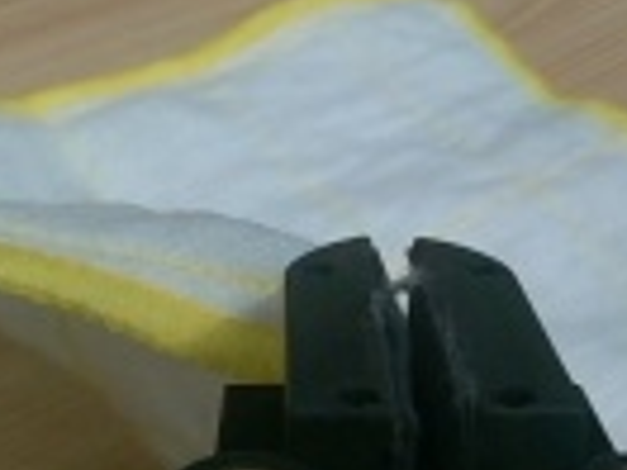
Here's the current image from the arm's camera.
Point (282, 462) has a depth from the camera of 2.9 inches.
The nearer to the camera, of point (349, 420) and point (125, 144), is point (349, 420).
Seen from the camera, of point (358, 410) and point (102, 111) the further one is point (102, 111).
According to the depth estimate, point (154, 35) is 11.6 inches from the camera.
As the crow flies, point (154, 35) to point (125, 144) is 2.3 inches.
